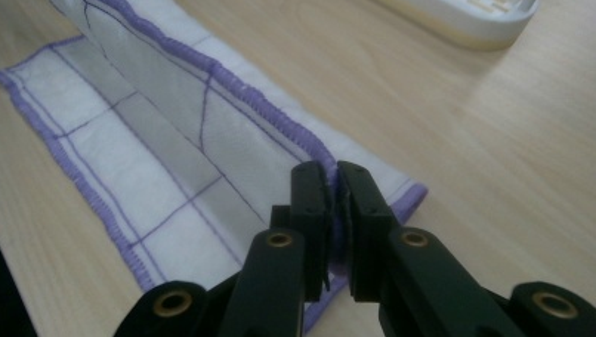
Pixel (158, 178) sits 0.188 metres from the camera.
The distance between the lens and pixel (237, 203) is 0.177 metres.
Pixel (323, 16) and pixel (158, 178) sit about 0.181 metres from each other.
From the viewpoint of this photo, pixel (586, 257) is 0.164 metres away.
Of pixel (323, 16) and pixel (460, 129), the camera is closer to pixel (460, 129).
